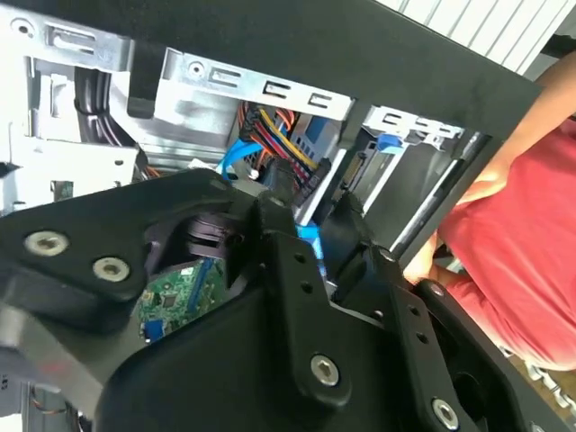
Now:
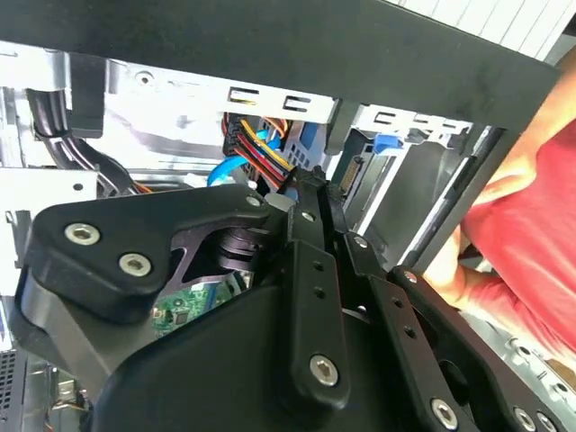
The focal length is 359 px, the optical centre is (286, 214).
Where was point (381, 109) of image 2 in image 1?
[389, 110]
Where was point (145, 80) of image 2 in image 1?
[196, 69]
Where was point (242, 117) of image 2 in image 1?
[263, 107]
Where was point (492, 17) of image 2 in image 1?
[482, 29]
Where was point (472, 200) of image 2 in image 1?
[457, 199]
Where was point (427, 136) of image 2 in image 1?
[423, 138]
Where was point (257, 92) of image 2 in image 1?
[289, 87]
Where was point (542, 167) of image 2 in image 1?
[514, 175]
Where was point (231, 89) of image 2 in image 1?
[267, 83]
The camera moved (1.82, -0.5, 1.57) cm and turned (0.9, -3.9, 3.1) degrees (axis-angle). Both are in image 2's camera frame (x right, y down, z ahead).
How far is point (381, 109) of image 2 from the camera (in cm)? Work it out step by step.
Match in image 1: (389, 110)
Lens distortion: small
Corrected for the turn = (389, 110) rotated by (-0.9, 3.9, -3.1) degrees = (410, 108)
Disparity in x = 410 − 381 = 29 px
Pixels from centre = 410 − 286 = 124 px
Depth = (focal length × move right − pixels from centre × move ahead) ÷ disparity = (359 × 1.82 − 124 × 1.57) ÷ 29 = (653.38 − 194.68) ÷ 29 = 458.7 ÷ 29 = 15.8 cm
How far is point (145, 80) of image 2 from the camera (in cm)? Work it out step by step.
Match in image 1: (196, 69)
Lens distortion: small
Corrected for the turn = (196, 69) rotated by (-0.9, 3.9, -3.1) degrees = (215, 82)
Disparity in x = 215 − 145 = 70 px
Pixels from centre = 215 − 286 = -71 px
Depth = (focal length × move right − pixels from centre × move ahead) ÷ disparity = (359 × 1.82 − (-71) × 1.57) ÷ 70 = (653.38 − (-111.47)) ÷ 70 = 764.85 ÷ 70 = 10.9 cm
